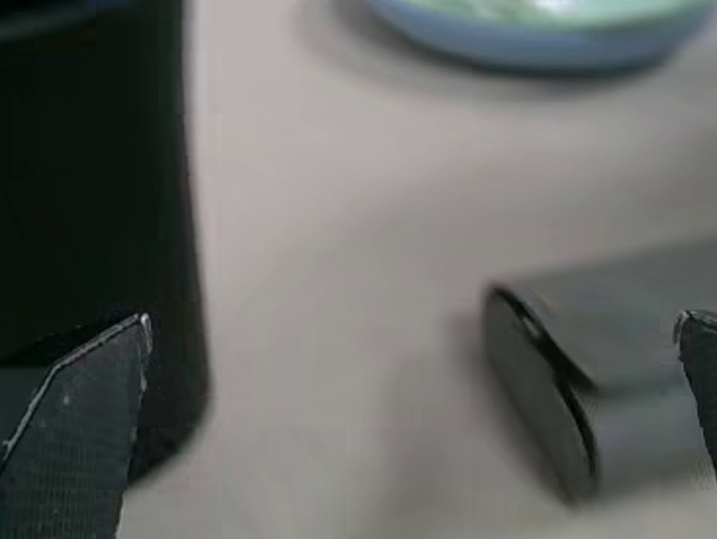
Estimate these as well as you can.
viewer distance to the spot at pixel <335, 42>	0.351 metres
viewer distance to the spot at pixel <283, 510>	0.158 metres
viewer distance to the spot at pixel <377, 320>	0.204 metres
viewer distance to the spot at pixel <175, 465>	0.166 metres
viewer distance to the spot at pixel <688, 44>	0.348 metres
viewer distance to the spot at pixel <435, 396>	0.184 metres
